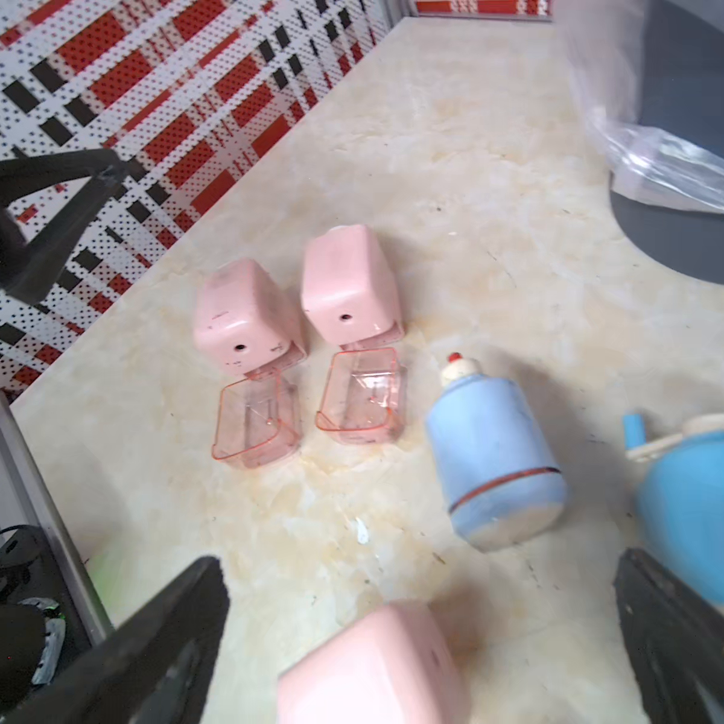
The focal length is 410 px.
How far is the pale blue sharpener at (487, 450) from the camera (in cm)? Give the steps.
Actual size ≈ 5.2 cm
Endpoints: (437, 469), (541, 431)
Size in the image = √((541 − 437)² + (469 − 431)²) = 111 px
Depth = focal length × actual size / size in the image = 410 × 5.2 / 111 = 19.2 cm
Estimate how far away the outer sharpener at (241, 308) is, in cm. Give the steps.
Actual size ≈ 7.9 cm
Endpoints: (227, 264), (260, 367)
Size in the image = √((260 − 227)² + (367 − 264)²) = 108 px
Depth = focal length × actual size / size in the image = 410 × 7.9 / 108 = 30.0 cm
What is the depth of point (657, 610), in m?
0.08
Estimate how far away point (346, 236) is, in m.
0.30
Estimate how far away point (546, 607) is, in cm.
22.5
